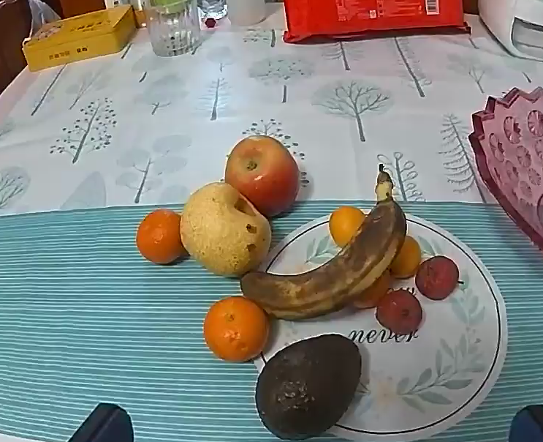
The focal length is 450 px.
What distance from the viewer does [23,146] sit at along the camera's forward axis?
52.1 cm

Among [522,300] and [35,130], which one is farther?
[35,130]

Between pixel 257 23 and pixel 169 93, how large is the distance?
0.761ft

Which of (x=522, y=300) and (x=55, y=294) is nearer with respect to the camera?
(x=522, y=300)

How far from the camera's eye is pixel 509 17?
1.825 ft

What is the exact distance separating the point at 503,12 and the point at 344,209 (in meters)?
0.47

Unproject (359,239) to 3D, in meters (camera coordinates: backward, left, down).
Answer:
(-0.288, -0.057, 0.012)

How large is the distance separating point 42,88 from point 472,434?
0.71m

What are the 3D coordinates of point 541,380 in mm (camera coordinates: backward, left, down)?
(-275, -200, 115)

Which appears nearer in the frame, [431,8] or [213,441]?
[213,441]

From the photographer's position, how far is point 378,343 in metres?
0.31

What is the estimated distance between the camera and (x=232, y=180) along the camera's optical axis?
1.232ft

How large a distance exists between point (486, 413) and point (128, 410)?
0.835 feet

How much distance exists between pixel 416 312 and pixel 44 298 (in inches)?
12.26

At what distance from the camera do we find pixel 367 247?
0.28 meters

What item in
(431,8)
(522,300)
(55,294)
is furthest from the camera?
(431,8)

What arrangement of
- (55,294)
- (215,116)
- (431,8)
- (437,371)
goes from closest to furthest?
(437,371), (55,294), (215,116), (431,8)

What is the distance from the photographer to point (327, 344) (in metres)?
0.27

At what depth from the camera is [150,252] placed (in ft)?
1.16

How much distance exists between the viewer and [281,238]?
0.38 metres

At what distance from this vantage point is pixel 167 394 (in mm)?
297

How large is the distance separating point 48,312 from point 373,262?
0.896 ft

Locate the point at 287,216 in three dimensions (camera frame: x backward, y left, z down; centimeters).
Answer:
(-39.8, -1.4, -0.4)
